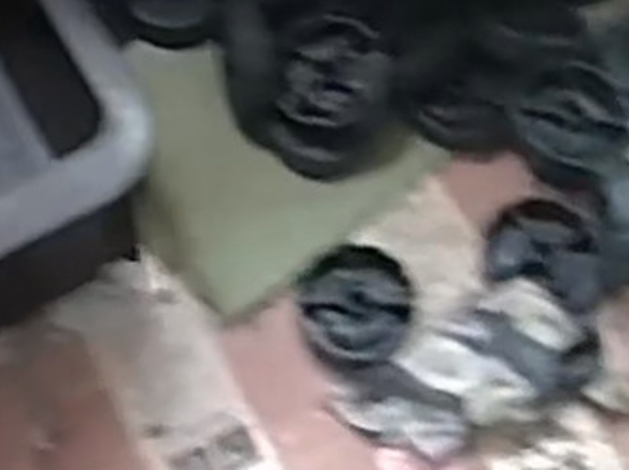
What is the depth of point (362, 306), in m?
0.420
